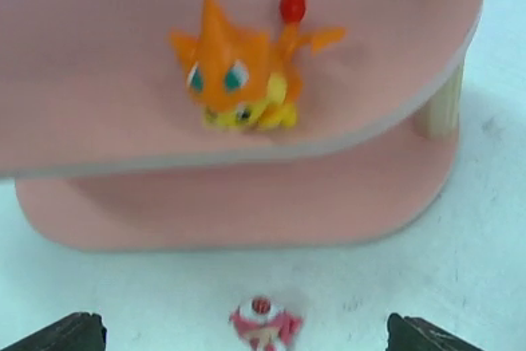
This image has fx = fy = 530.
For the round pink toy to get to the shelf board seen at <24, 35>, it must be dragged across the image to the left.
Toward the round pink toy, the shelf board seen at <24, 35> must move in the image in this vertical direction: down.
